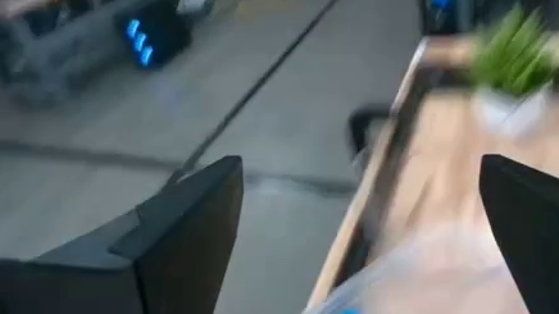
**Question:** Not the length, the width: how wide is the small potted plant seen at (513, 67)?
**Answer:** 9.9cm

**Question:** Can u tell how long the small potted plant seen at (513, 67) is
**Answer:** 16.6cm

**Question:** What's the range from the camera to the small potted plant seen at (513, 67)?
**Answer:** 50.8cm

